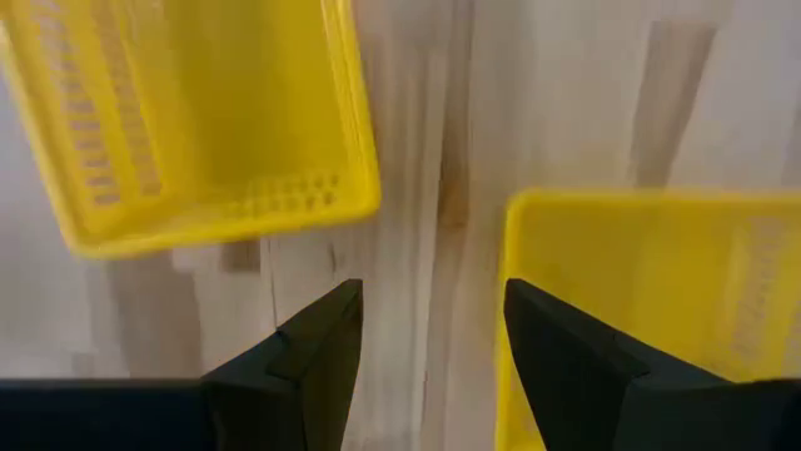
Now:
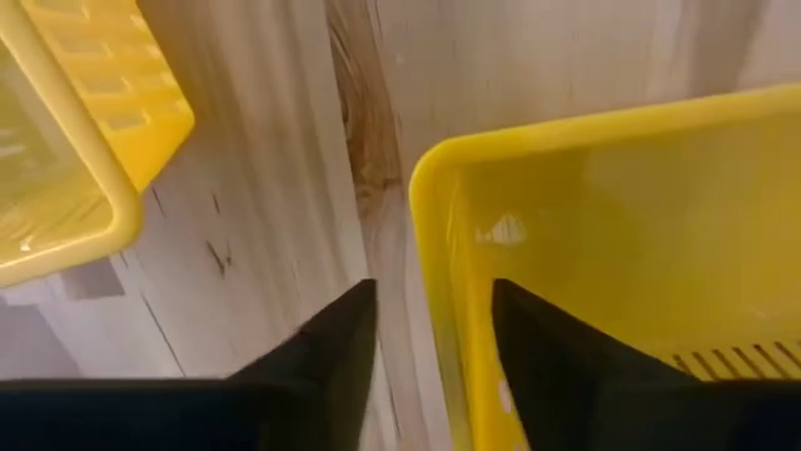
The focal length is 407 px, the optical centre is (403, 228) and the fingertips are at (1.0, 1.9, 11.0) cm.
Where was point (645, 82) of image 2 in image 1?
[614, 179]
